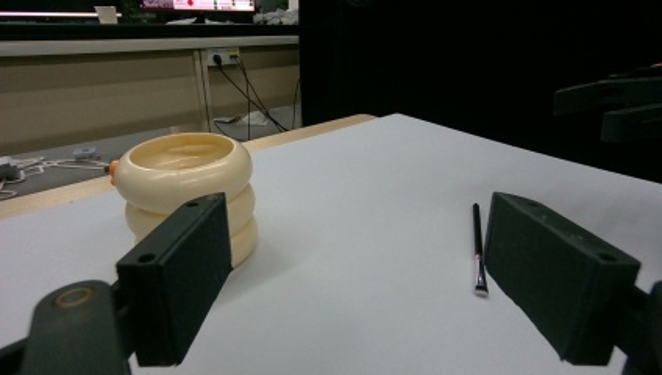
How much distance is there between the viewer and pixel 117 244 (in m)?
0.319

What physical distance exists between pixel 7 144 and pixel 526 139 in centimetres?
187.3

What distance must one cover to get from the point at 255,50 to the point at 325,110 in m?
0.575

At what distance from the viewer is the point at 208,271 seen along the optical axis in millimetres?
82

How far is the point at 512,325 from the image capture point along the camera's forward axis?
0.825 ft

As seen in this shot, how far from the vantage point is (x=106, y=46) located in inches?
54.62

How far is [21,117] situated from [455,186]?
1.668 metres

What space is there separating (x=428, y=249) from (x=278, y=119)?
192.0 centimetres

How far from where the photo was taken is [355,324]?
0.811 ft

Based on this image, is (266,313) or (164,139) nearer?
(266,313)

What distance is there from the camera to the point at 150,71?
155.0cm

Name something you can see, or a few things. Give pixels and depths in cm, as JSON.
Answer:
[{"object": "holder", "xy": [189, 188], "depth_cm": 23.4}, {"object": "thin black brush", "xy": [476, 249], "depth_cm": 32.7}]

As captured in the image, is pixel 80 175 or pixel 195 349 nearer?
pixel 195 349

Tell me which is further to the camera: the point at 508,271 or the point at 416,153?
the point at 416,153

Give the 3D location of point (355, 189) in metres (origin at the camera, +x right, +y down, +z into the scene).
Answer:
(0.031, 0.002, 0.432)

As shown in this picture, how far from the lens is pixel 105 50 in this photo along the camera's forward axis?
1392 mm

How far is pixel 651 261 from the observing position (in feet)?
1.071

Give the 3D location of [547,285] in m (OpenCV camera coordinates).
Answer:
(0.049, 0.022, 0.076)
